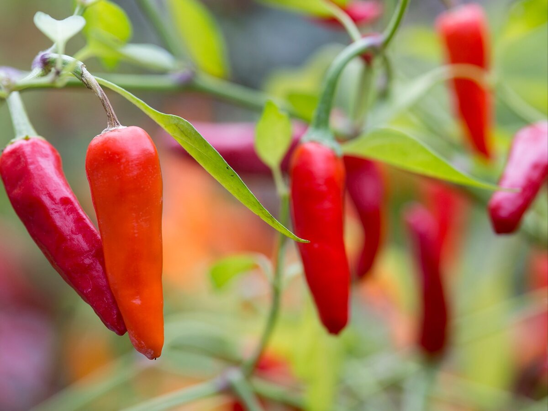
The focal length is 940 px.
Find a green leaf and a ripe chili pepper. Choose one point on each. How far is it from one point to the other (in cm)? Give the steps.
Green leaf: pixel (204, 156), depth ≈ 21.1 cm
Ripe chili pepper: pixel (131, 228), depth ≈ 21.1 cm
Offset across the image ≈ 2.3 cm
Depth offset = 21.1 - 21.1 = 0.0 cm
Straight-line distance = √(offset across the image² + depth offset²) = √(2.3² + 0.0²) = 2.3 cm
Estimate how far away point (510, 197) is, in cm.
25.1
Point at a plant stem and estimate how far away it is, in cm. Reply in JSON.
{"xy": [274, 281], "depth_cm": 28.0}
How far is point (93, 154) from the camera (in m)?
0.210
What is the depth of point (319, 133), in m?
0.252
